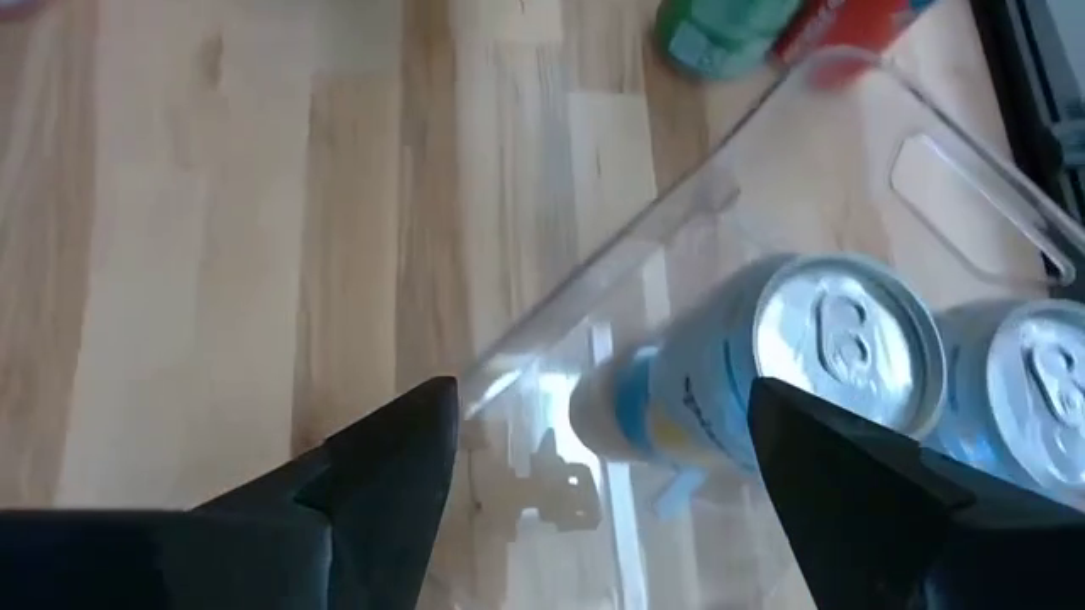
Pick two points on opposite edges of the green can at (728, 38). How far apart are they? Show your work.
Actual span ≈ 6.0 cm
Edges: (658, 38), (775, 38)
Span in pixels = 775 - 658 = 117 px
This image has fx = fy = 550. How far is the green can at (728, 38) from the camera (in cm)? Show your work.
Distance from the camera = focal length × actual span / span in pixels = 550 × 6.0 / 117 = 28.2 cm
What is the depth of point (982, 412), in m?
0.147
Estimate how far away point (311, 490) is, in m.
0.062
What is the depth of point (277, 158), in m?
0.265
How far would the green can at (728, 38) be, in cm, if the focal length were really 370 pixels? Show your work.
Distance from the camera = focal length × actual span / span in pixels = 370 × 6.0 / 117 = 19.0 cm
